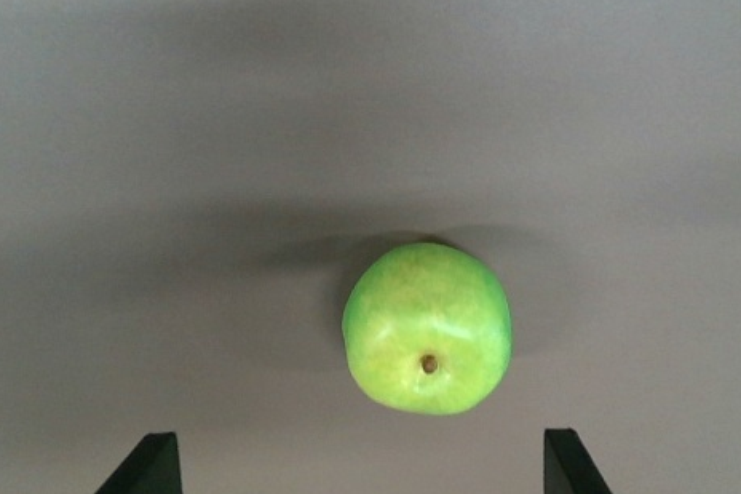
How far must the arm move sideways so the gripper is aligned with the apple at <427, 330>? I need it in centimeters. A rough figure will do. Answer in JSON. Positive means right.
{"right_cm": 2}
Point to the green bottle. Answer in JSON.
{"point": null}
